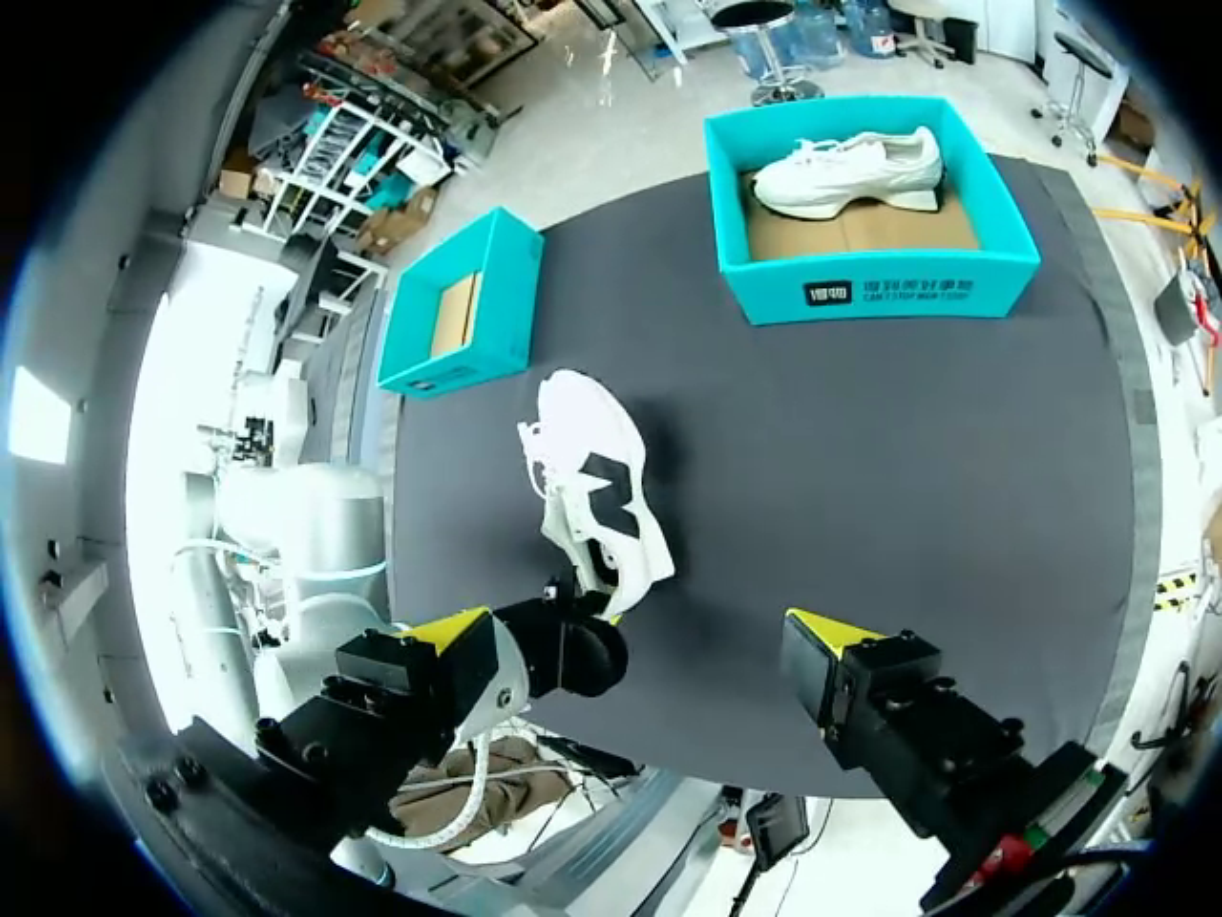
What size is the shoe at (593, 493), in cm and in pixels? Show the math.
Real size: about 28.4 cm
Edge pixels: (564, 372), (623, 611)
Apparent size = sqrt((623 - 564)^2 + (611 - 372)^2) = 246 px
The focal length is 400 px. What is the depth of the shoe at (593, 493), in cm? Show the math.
Distance = focal length * real size / apparent size = 400 * 28.4 / 246 = 46.2 cm
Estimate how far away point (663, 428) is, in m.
0.551
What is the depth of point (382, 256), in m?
3.081
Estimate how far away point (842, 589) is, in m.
0.421
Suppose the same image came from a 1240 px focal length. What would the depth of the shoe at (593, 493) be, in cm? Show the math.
Distance = focal length * real size / apparent size = 1240 * 28.4 / 246 = 143.2 cm
